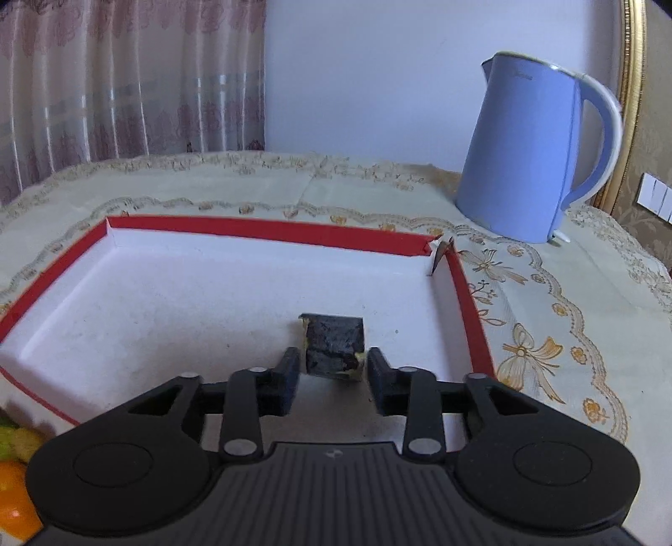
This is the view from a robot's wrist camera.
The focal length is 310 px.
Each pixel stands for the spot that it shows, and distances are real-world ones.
Pixel (398, 327) and pixel (434, 234): distance? Answer: ~0.154 m
Depth estimate for pixel (214, 406), please. Answer: ~0.086 m
between pixel (360, 204) and pixel (450, 86) which is further from camera Answer: pixel (450, 86)
Where along the depth axis is pixel (398, 327), counting from the camera? Answer: ~0.206 m
how far away is pixel (434, 234) from the camera in this shot Answer: ~0.321 m
Work out how far pixel (573, 276) is from the camera's viewpoint. Answer: ~0.280 m
I want to know how far pixel (123, 182) is from the camera. Answer: ~0.420 m
Find the distance between pixel (450, 86) and pixel (360, 204). Answer: ~0.721 m
